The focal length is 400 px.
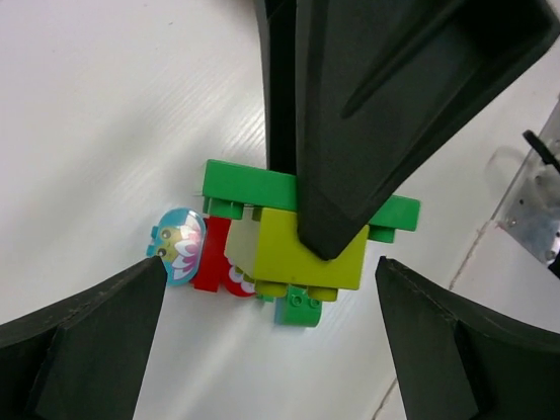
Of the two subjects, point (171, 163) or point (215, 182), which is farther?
point (171, 163)

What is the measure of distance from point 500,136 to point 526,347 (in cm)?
46.6

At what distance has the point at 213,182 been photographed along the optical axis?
98mm

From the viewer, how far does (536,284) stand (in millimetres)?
433

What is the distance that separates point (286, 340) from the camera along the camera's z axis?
36.2 centimetres

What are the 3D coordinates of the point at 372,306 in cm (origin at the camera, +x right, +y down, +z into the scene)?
(9.1, 9.5, 38.7)

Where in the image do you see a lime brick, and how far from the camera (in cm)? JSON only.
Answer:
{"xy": [299, 253], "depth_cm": 10.4}

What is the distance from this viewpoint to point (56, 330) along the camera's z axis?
0.271ft

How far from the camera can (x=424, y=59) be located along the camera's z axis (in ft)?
0.324

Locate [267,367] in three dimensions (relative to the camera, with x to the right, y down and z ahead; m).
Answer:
(-0.011, 0.142, 0.354)

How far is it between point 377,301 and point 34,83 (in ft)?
1.212

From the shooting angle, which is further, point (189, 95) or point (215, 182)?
point (189, 95)

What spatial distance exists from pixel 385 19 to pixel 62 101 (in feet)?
1.103

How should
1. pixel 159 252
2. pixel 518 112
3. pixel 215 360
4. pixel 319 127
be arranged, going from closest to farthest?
pixel 319 127 → pixel 159 252 → pixel 215 360 → pixel 518 112

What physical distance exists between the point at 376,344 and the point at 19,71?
406 mm

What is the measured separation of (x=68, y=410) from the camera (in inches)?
3.35

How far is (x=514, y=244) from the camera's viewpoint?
1.425ft

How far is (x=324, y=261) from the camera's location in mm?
106
